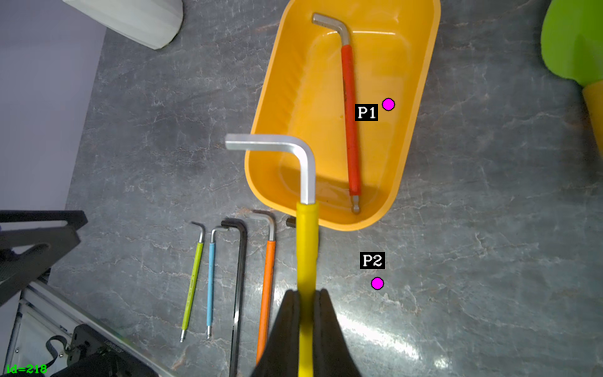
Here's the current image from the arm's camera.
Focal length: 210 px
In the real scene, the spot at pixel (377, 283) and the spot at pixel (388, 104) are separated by 19.9 cm, point to point.
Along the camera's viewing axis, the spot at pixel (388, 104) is 25.6 cm out.
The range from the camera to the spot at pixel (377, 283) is 24.6 cm.
